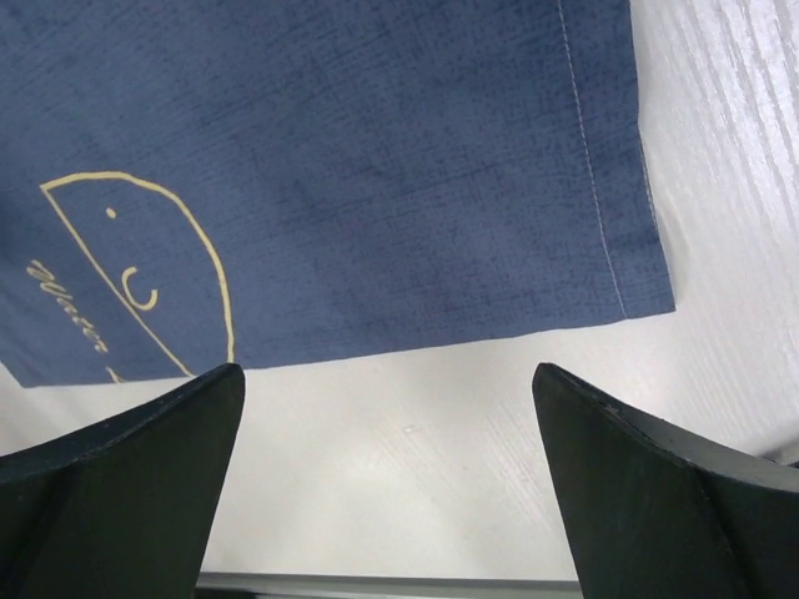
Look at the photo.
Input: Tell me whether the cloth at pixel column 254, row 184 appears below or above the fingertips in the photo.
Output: above
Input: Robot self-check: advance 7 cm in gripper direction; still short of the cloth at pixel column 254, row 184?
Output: yes
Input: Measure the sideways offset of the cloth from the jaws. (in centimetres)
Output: left by 6.7 cm
